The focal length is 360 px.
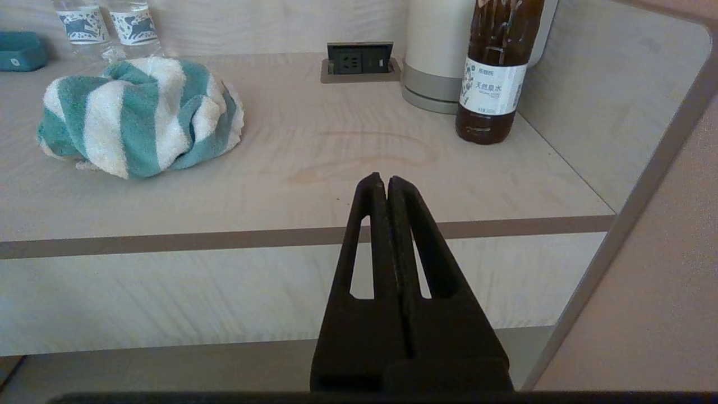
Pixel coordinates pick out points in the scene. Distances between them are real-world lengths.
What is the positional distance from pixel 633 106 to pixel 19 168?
59.4cm

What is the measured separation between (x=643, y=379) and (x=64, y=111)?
56.3 cm

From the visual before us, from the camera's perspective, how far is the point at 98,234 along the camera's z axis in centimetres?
30.0

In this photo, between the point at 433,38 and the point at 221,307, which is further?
the point at 433,38

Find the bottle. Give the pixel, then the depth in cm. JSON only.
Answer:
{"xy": [495, 68], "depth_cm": 34.9}

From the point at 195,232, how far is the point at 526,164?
0.33 m

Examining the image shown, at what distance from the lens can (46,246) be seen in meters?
0.30

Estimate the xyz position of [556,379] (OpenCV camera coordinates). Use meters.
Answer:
(0.245, 0.220, 0.448)

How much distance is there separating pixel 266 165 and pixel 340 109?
0.15m

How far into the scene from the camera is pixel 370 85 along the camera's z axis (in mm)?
560

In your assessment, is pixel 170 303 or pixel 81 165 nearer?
pixel 170 303

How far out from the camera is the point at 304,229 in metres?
0.30

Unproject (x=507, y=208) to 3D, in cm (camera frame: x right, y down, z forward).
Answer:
(13.0, 0.4, 32.0)

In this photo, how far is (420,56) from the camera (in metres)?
0.45

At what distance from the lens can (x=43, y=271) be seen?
1.009 ft

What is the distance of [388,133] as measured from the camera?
0.43 m

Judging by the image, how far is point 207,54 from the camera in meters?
0.68
